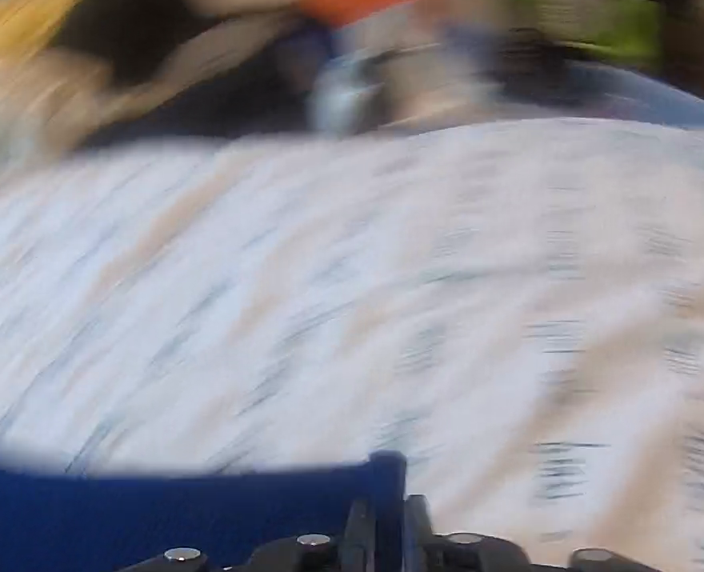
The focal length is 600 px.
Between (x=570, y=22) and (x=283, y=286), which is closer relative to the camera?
(x=283, y=286)

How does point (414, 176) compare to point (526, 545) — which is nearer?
point (526, 545)

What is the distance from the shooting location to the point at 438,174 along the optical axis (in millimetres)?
472

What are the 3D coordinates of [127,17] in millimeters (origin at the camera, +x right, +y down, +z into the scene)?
(-353, -432, 830)

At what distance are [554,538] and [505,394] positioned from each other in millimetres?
77

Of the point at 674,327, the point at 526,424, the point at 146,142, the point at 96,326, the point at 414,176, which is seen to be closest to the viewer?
the point at 526,424

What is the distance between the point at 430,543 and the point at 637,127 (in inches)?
21.15

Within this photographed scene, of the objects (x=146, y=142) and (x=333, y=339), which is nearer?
(x=333, y=339)

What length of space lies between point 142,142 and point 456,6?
73.12 inches

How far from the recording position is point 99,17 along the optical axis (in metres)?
0.815

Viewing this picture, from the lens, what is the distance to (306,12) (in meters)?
1.155

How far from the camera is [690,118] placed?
0.586 meters

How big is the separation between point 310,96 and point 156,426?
1.704 ft

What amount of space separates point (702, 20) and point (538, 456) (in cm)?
259.3

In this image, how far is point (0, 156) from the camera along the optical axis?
69.4cm

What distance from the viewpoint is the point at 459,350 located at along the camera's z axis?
279 mm

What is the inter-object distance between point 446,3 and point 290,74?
5.621ft

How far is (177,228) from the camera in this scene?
1.446 feet

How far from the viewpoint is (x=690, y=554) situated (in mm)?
168

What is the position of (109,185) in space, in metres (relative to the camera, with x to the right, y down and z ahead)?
(-0.241, -0.106, 0.557)

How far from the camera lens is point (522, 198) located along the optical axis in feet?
1.386

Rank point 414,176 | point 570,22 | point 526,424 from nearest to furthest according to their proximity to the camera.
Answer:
point 526,424 → point 414,176 → point 570,22

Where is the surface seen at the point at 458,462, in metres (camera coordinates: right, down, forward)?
(0.041, 0.068, 0.221)
